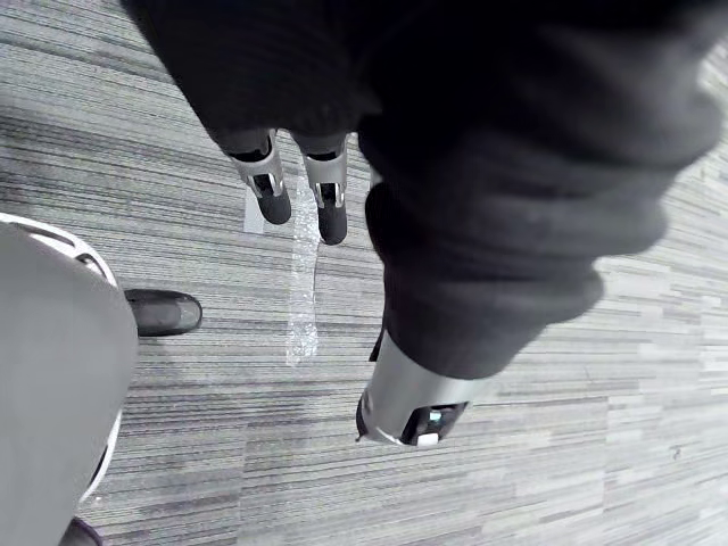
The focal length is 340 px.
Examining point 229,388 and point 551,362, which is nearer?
point 229,388

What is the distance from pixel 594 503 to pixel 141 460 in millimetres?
1044

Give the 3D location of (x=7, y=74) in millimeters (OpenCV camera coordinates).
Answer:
(-500, -289, 456)

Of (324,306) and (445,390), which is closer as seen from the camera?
(445,390)

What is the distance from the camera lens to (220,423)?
558 mm

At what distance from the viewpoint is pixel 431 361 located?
0.090m

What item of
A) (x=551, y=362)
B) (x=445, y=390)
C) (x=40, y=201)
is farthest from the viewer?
(x=551, y=362)

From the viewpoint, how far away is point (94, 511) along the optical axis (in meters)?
0.494

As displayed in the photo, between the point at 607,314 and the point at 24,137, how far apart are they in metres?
1.217

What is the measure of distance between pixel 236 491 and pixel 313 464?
129 millimetres

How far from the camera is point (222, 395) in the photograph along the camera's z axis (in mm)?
559

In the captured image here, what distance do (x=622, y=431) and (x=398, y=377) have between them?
3.691ft

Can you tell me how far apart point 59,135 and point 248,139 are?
568 millimetres

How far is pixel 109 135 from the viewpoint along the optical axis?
1.675 feet

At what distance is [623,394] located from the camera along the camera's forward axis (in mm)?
929

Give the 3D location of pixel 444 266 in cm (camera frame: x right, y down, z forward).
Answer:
(1.5, -0.4, 7.2)

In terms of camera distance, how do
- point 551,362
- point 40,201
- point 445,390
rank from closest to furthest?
point 445,390 < point 40,201 < point 551,362

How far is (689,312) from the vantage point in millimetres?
1026

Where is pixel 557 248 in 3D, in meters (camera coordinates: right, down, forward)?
(0.036, -0.007, 0.067)

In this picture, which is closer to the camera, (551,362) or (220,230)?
(220,230)

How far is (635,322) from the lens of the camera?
0.942 meters

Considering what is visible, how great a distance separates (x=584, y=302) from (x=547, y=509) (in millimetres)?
1004

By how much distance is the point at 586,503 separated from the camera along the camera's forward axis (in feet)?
2.902
